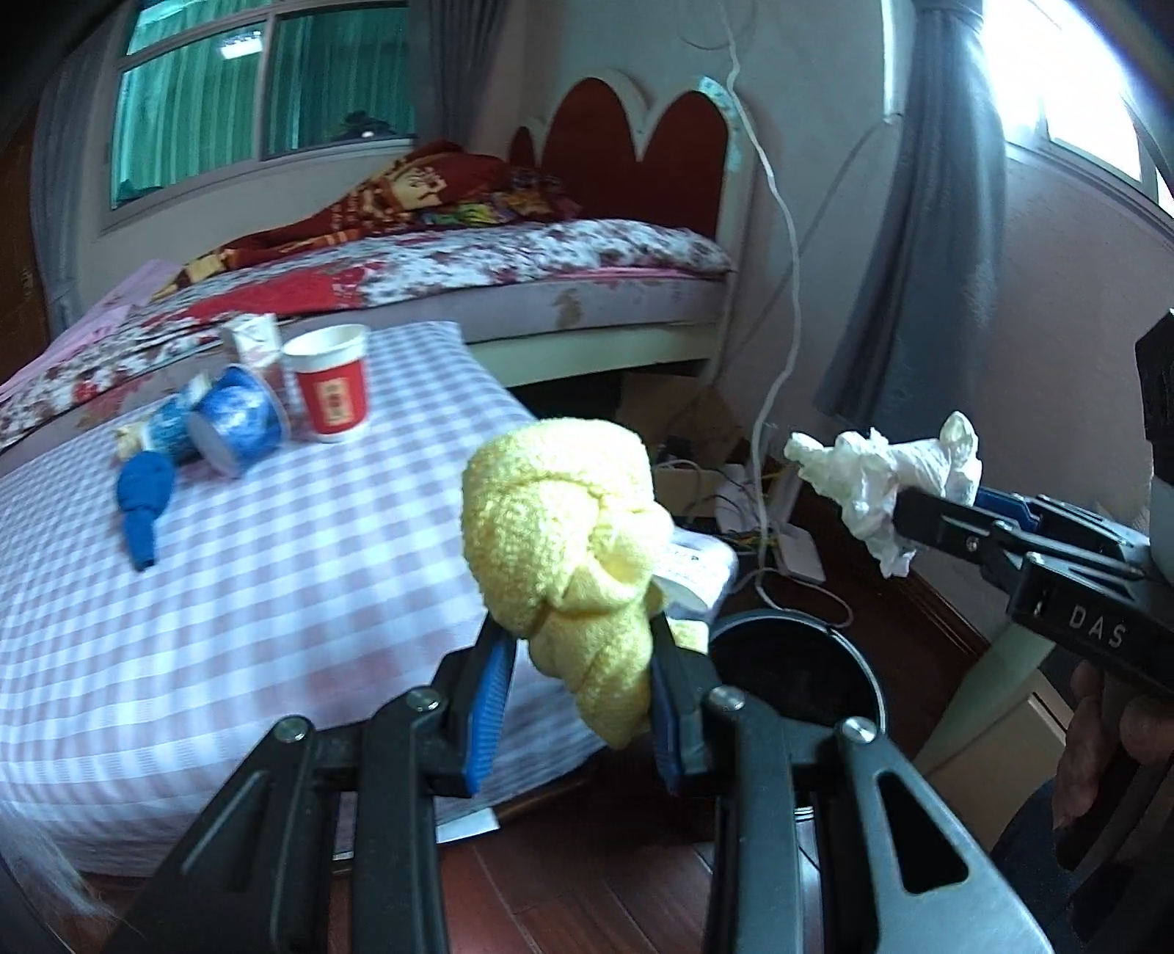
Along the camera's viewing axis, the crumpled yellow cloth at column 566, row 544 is 9 centimetres out.
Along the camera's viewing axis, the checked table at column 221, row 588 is 20 centimetres out.
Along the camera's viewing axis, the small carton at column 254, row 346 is 28 centimetres out.
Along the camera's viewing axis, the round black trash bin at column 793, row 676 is 48 centimetres out.
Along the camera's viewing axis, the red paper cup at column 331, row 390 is 30 centimetres out.
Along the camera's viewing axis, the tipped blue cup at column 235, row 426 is 26 centimetres out.
